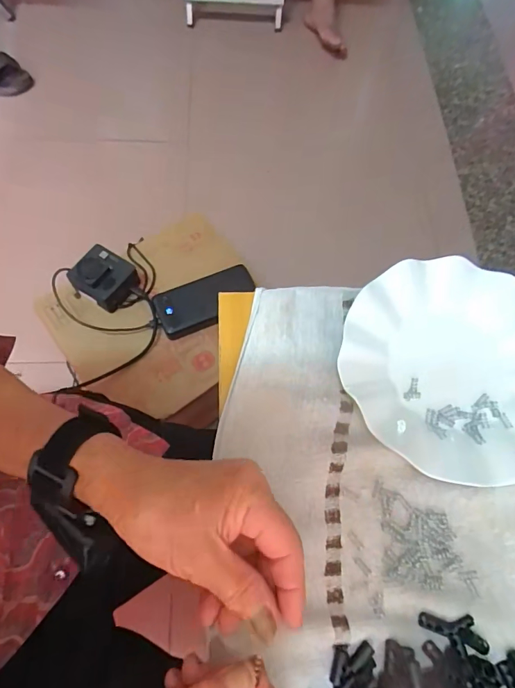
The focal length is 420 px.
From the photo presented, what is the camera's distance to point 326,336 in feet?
1.175

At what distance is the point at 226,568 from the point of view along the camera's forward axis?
0.232 m

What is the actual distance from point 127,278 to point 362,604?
503 millimetres

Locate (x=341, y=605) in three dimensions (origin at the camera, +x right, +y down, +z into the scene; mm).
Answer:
(57, 177, 287)

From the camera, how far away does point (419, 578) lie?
29.3cm

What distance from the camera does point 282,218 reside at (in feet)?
5.900

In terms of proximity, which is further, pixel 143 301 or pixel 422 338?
pixel 143 301

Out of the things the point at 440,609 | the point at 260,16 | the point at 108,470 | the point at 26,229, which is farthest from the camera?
the point at 26,229

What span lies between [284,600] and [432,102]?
4.597ft

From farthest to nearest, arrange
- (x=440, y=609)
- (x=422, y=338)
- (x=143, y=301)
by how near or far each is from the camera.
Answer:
(x=143, y=301) > (x=422, y=338) > (x=440, y=609)

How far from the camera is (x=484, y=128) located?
1203 millimetres

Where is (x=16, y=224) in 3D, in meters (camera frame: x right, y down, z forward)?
(-0.876, -0.432, 1.537)

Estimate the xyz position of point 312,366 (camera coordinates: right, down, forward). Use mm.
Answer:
(45, 18, 345)

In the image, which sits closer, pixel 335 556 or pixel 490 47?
pixel 335 556

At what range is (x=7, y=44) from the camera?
49.29 inches

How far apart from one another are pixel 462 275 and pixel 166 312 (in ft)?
1.355

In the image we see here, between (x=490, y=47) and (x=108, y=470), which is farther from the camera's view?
(x=490, y=47)

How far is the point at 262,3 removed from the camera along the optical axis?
124.2 cm

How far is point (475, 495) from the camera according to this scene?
1.031 feet

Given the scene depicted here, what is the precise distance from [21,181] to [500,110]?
155.2cm

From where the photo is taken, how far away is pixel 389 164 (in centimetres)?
145.5

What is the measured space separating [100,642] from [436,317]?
45.2 centimetres

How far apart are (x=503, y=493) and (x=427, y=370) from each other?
104 millimetres
